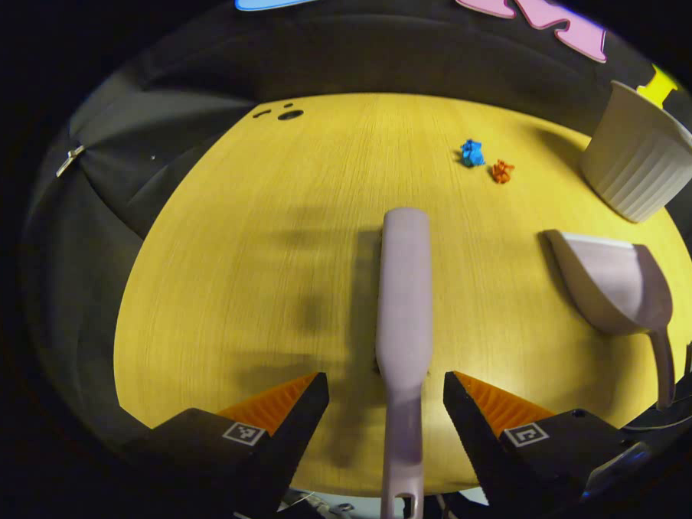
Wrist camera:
Operator: what is distance of the point at (252, 273) to the camera
a: 223 millimetres
b: 404 millimetres
Robot: a
Operator: Find the depth of the point at (317, 409).
a: 80 millimetres
b: 118 millimetres
c: 173 millimetres
d: 255 millimetres
Robot: b
Operator: Is the point at (367, 242) or is the point at (429, 131) the farther one from the camera?
a: the point at (367, 242)
b: the point at (429, 131)
Robot: b
